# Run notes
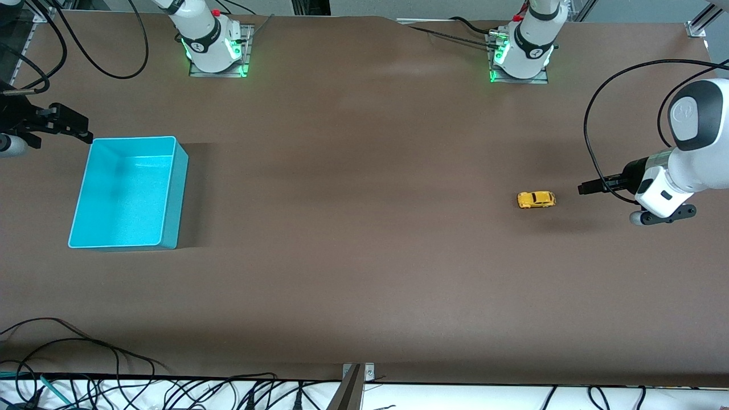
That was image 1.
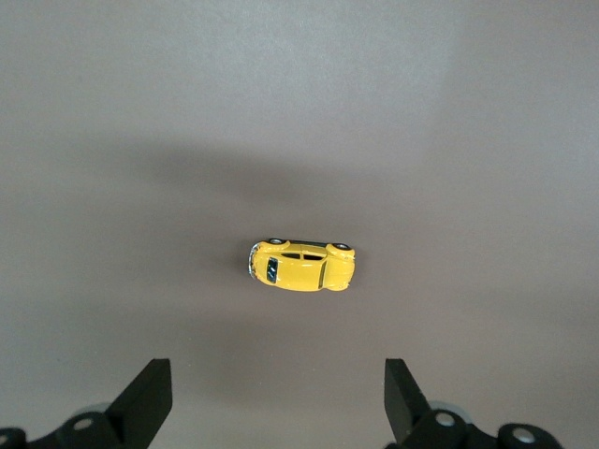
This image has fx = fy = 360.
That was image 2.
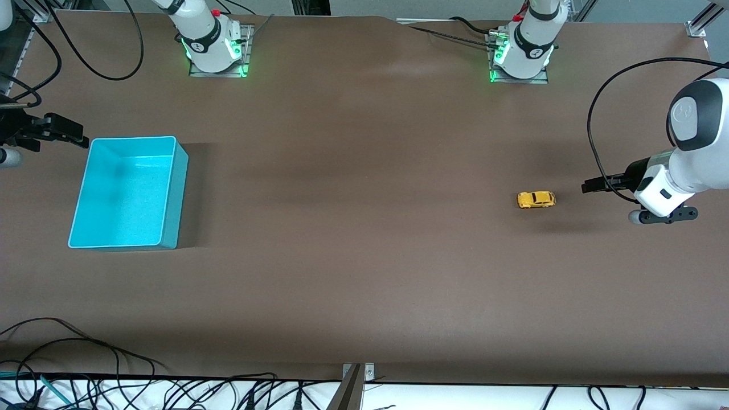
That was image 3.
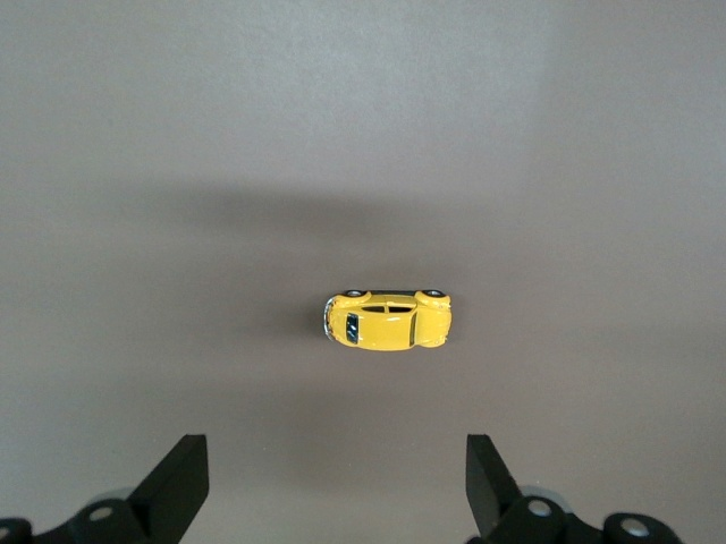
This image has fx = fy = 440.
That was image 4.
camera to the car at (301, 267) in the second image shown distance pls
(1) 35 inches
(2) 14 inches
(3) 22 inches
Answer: (2)
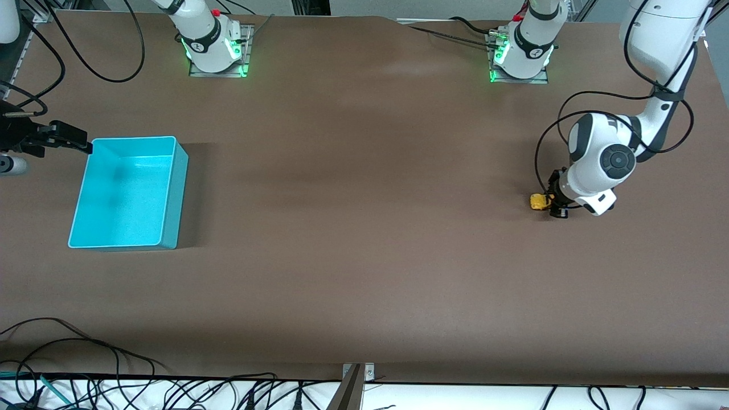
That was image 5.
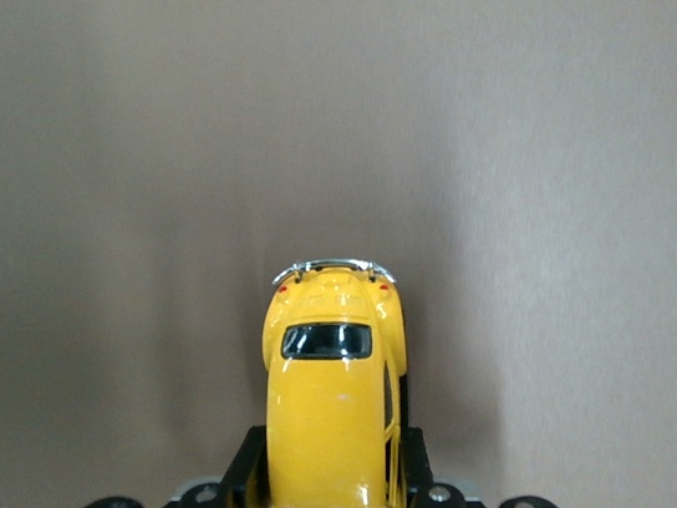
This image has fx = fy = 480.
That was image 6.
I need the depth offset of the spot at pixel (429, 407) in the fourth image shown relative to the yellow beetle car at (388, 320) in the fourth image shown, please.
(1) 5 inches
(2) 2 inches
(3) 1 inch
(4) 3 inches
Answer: (4)
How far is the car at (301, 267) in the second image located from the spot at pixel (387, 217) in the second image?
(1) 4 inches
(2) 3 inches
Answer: (1)
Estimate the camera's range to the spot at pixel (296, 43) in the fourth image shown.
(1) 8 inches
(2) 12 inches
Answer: (2)
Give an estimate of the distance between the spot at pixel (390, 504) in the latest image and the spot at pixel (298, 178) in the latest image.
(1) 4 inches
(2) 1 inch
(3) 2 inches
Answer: (1)
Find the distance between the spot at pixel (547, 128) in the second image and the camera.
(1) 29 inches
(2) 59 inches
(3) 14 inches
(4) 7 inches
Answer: (3)
